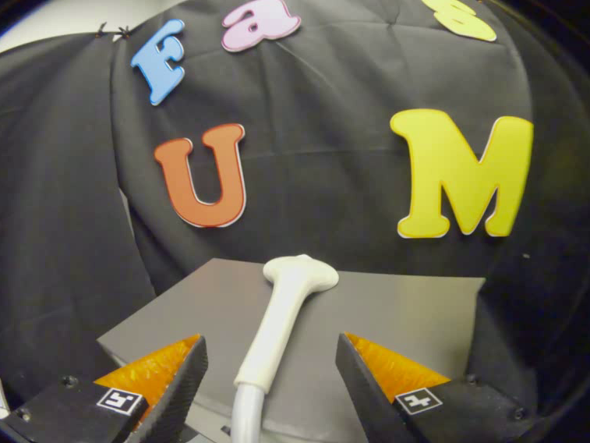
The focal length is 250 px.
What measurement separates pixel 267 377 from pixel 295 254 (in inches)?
17.17

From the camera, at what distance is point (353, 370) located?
0.343ft

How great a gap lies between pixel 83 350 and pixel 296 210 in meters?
0.750

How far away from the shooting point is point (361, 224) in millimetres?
527

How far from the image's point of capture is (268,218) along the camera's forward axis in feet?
1.884

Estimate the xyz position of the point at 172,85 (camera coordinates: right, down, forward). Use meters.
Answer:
(-0.295, -0.404, 0.485)

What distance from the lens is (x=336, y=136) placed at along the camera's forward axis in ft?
1.574

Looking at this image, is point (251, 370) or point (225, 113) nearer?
point (251, 370)

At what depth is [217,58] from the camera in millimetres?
440

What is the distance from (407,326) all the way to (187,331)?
0.244 meters

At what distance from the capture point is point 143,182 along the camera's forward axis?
0.595 metres

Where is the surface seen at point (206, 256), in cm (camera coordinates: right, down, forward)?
(-24.4, 10.8, 66.2)

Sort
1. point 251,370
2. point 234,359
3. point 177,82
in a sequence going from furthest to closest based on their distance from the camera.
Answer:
point 177,82 → point 234,359 → point 251,370

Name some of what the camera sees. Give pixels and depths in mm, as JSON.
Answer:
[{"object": "grey board", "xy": [418, 314], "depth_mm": 247}, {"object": "white steamer handle", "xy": [273, 331], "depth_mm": 202}]

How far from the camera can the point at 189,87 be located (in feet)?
1.579

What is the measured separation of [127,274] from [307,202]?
583mm

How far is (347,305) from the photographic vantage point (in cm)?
28.1

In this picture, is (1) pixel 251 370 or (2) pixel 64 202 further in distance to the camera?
(2) pixel 64 202
